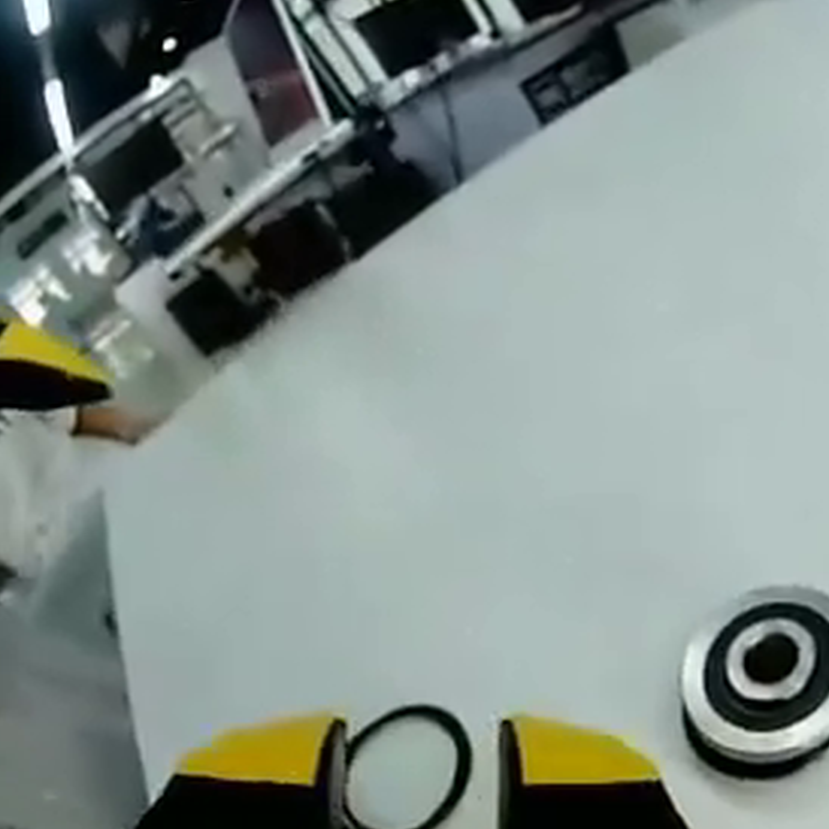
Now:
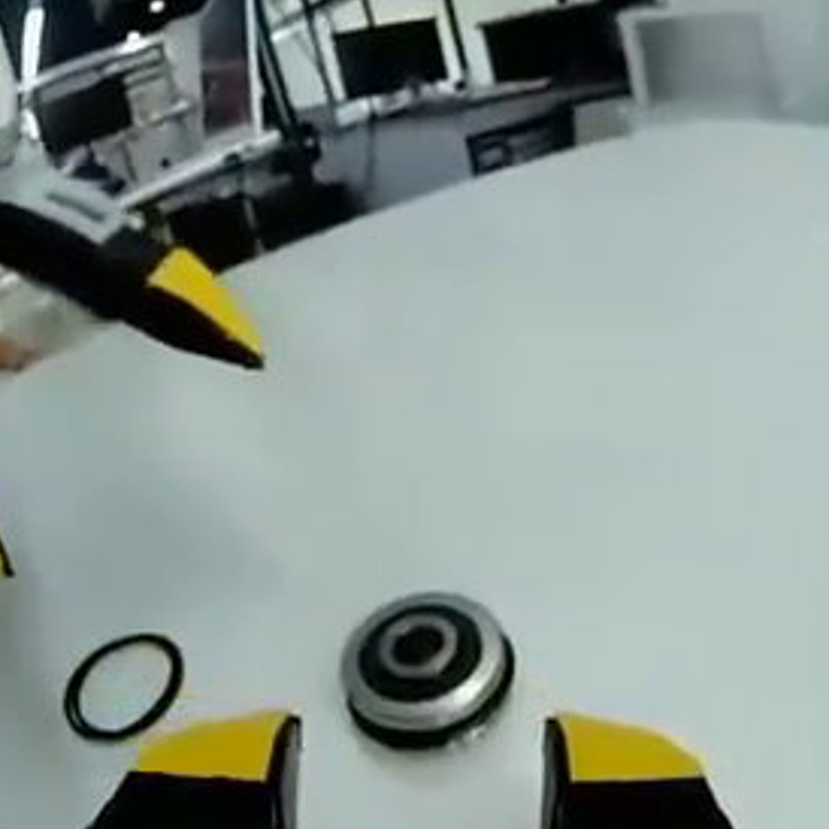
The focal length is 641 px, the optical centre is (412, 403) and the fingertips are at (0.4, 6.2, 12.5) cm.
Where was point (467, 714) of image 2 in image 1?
out of view
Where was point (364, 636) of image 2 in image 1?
[705, 653]
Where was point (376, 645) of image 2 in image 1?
[722, 663]
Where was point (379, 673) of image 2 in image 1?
[729, 696]
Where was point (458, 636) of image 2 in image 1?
[814, 643]
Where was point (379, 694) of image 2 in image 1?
[732, 721]
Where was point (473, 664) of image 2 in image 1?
out of view
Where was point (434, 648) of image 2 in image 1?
[790, 661]
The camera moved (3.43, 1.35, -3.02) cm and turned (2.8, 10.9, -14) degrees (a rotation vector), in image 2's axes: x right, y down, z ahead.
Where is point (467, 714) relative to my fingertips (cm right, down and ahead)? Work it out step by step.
In image 1: out of view, so can't triangulate
Estimated depth ≈ 13.6 cm
Right of the camera ≈ 1.3 cm
Down from the camera ≈ 7.2 cm
From the fingertips = (right, down, depth) - fingertips = (1.3, 7.2, 13.6) - (0.4, 6.2, 12.5) = (0.9, 1.0, 1.1) cm
Between the fingers? maybe
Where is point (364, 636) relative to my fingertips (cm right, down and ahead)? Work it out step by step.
In image 1: (705, 653)
Lens distortion: too large to triangulate
Estimated depth ≈ 16.0 cm
Right of the camera ≈ -1.3 cm
Down from the camera ≈ 6.1 cm
From the fingertips = (right, down, depth) - fingertips = (-1.3, 6.1, 16.0) - (0.4, 6.2, 12.5) = (-1.7, -0.1, 3.5) cm
Between the fingers? no
